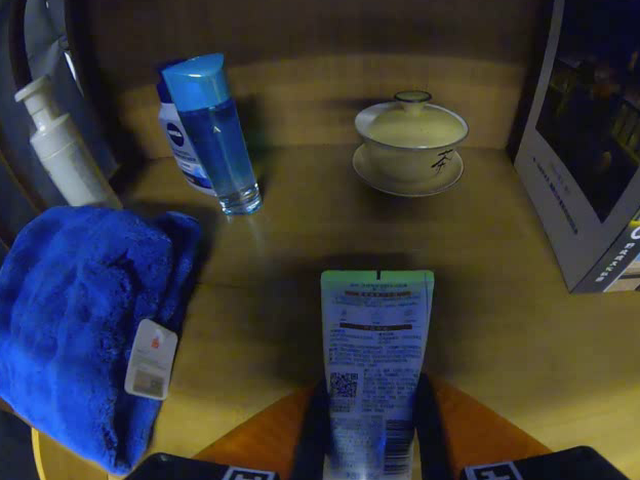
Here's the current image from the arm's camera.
Depth check: which is nearer the camera, the squeeze tube @ 373,363 or the lidded tea bowl @ 410,140?
Options: the squeeze tube | the lidded tea bowl
the squeeze tube
I'm checking: the blue bottle @ 214,132 further than 30 cm from the camera?
Options: Yes | No
No
Where along the depth axis is the wooden bench @ 548,353, counting from the camera?
Options: 8 cm | 27 cm | 5 cm | 15 cm
15 cm
Need depth of the spot at 248,347 from the camera.
Options: 18 cm | 4 cm | 37 cm | 9 cm
18 cm
Compute the depth of the spot at 506,76 in camera coordinates.
Options: 32 cm | 46 cm | 23 cm | 66 cm
23 cm
Where along the depth axis is the spot at 237,147, counting from the camera?
Options: 15 cm | 22 cm
22 cm
Guess how far the spot at 612,287 is from the lens.
Options: 11 cm | 16 cm
16 cm
Please tell me the depth of the spot at 215,83 as seen from the camera.
Options: 12 cm | 25 cm | 18 cm
18 cm
